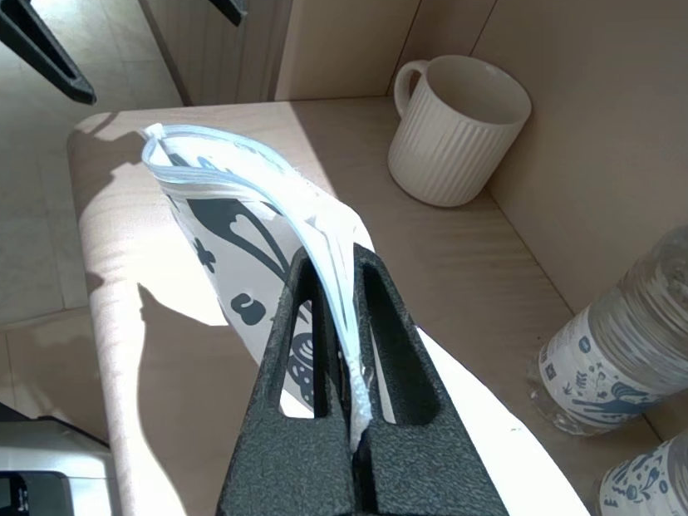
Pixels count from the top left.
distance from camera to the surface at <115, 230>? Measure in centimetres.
About 38.4 cm.

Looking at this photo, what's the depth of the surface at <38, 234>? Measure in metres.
Roughly 1.236 m.

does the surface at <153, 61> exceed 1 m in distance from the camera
yes

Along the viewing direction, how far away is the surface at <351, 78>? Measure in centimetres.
54.0 cm, roughly.

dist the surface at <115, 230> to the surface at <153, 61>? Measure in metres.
They're about 1.575 m apart.

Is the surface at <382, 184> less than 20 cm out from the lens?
no

